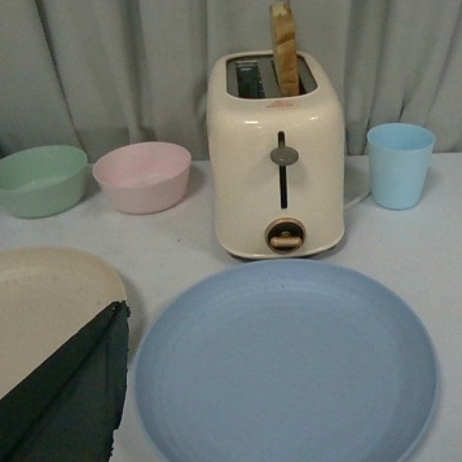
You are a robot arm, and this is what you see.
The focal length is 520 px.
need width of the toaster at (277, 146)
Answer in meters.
Maybe 0.125 m.
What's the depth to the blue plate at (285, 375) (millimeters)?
That's 396 mm.
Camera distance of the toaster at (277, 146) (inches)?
It's roughly 18.0 in from the lens.
